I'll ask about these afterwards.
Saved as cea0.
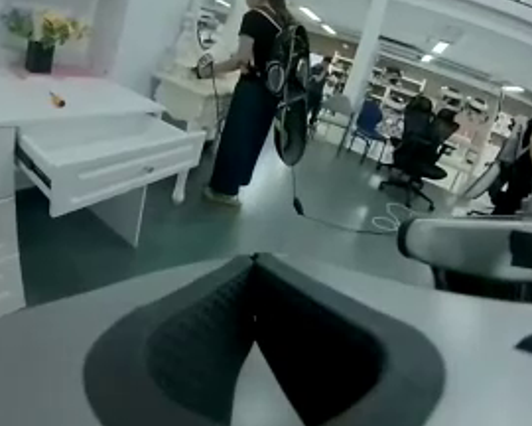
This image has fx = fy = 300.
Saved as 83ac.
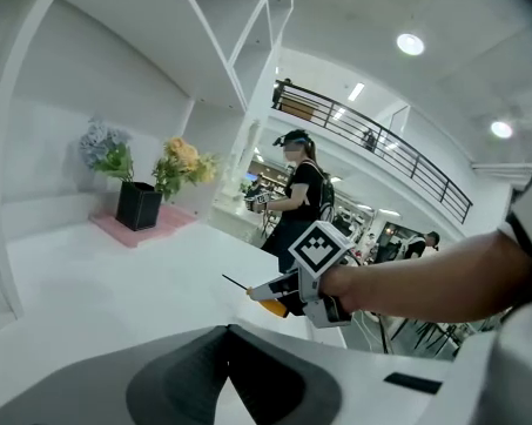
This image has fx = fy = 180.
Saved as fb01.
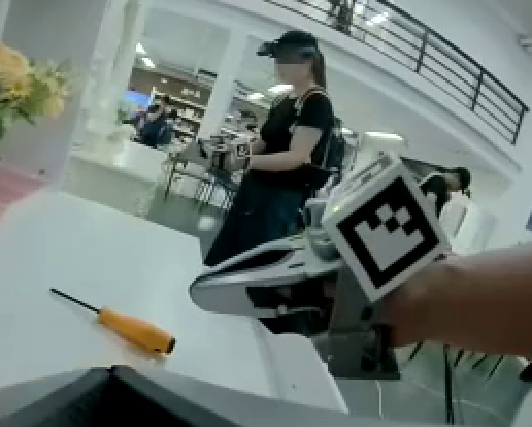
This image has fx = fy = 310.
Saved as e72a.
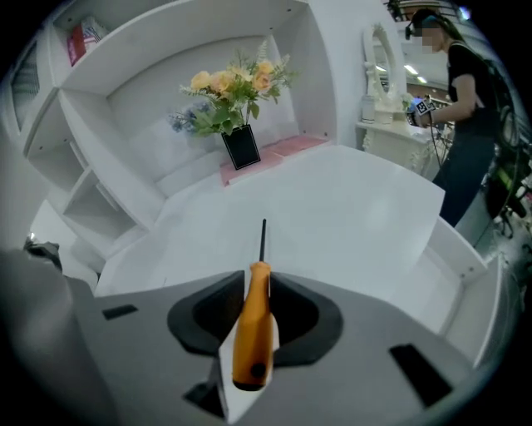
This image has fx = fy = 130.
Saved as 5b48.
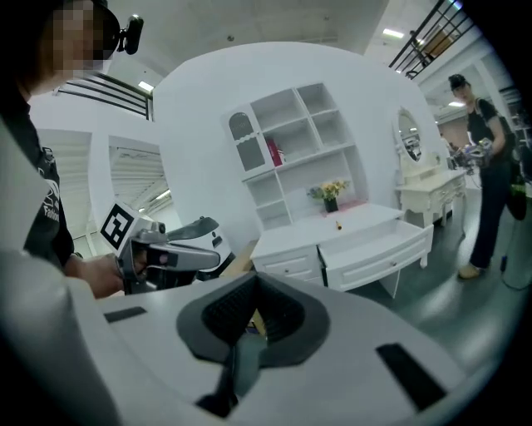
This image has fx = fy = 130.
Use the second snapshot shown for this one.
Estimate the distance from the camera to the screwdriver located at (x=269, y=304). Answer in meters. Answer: The distance between the camera and the screwdriver located at (x=269, y=304) comes out to 0.30 m.
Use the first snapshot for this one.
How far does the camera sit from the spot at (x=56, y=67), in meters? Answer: The distance from the camera to the spot at (x=56, y=67) is 1.06 m.
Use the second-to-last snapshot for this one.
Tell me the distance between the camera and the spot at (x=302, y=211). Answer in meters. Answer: From the lens, the spot at (x=302, y=211) is about 0.21 m away.
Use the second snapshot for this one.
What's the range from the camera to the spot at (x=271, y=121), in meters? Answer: The depth of the spot at (x=271, y=121) is 4.14 m.
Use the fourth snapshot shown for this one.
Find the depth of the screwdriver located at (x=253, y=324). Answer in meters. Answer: The screwdriver located at (x=253, y=324) has a depth from the camera of 0.08 m.
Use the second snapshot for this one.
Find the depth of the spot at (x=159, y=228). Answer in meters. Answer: The distance between the camera and the spot at (x=159, y=228) comes out to 0.50 m.
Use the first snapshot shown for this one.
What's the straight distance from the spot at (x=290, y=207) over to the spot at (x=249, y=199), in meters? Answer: The spot at (x=290, y=207) and the spot at (x=249, y=199) sit about 0.34 m from each other.
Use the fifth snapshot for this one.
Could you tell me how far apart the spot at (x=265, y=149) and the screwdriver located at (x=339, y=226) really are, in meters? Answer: The direct distance between the spot at (x=265, y=149) and the screwdriver located at (x=339, y=226) works out to 0.78 m.
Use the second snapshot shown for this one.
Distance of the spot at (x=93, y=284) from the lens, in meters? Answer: The z-distance from the camera to the spot at (x=93, y=284) is 0.20 m.
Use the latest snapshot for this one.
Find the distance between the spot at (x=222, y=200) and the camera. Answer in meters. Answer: The photo places the spot at (x=222, y=200) at a depth of 1.37 m.
